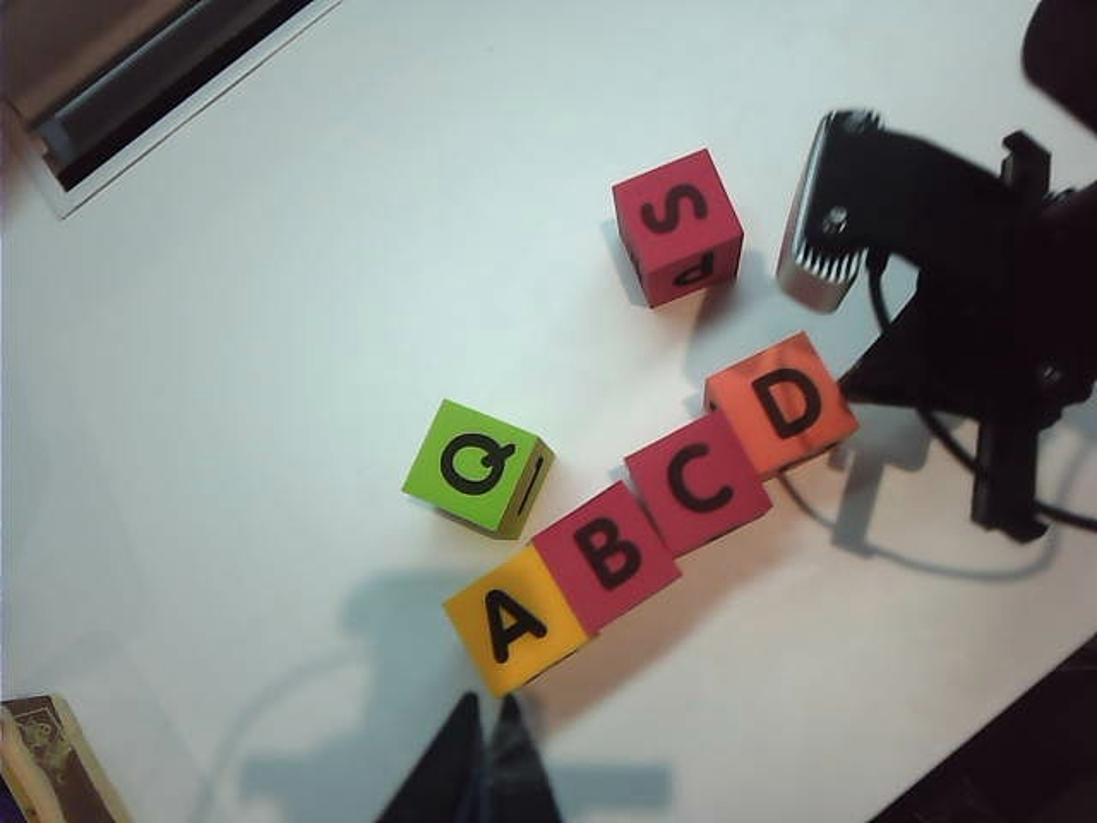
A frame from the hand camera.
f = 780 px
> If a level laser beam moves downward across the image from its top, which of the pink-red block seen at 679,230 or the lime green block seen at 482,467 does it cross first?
the pink-red block
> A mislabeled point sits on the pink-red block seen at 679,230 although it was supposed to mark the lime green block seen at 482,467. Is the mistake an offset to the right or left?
right
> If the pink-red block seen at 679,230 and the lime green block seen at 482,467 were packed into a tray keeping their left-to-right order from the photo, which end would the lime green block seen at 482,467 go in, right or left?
left
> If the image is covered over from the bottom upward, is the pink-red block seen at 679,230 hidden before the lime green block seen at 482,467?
no
